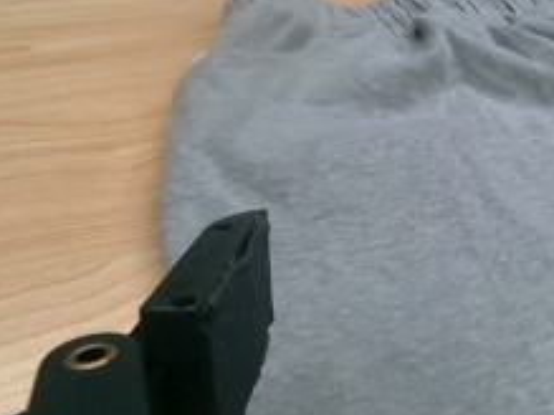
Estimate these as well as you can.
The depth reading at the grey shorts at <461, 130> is 26.8 cm.
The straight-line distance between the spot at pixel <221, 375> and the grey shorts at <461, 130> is 22.6 cm.
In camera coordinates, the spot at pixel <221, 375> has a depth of 7.6 cm.
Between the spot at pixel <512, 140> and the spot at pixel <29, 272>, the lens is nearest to the spot at pixel <29, 272>.
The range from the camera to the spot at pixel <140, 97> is 28.6 cm.
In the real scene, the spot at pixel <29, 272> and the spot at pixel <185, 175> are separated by 6.5 cm, point to point.
